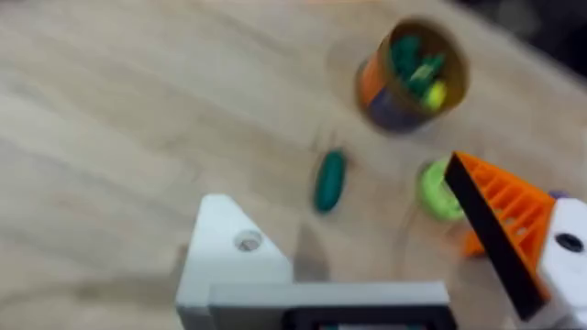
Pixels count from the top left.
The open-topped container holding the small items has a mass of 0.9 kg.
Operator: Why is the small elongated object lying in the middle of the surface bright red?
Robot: It is not red; it is dark green.
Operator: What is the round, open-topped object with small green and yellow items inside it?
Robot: A cup-like container.
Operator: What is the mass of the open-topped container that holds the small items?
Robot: The container has a mass of 0.9 kg.
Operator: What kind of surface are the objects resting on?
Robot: A light, wood-look surface.
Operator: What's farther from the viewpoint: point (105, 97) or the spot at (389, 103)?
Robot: spot at (389, 103)
